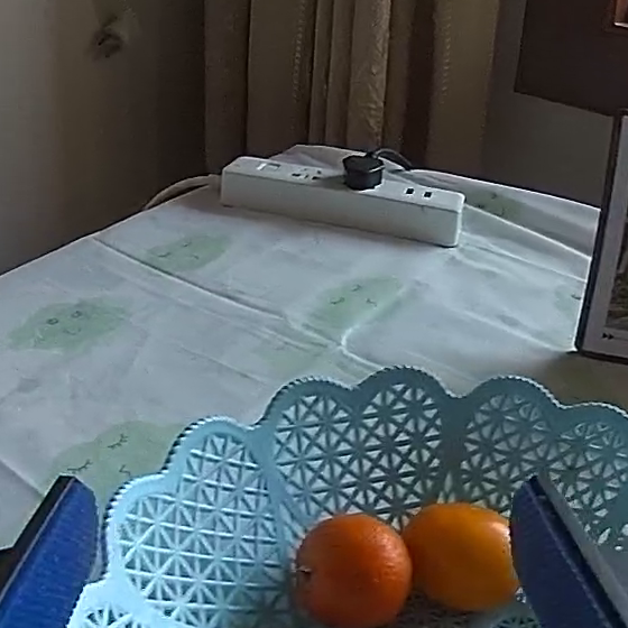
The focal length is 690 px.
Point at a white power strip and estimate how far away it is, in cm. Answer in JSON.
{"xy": [295, 190], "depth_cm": 51.7}
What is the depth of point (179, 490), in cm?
21.0
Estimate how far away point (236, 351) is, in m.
0.361
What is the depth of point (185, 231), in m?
0.487
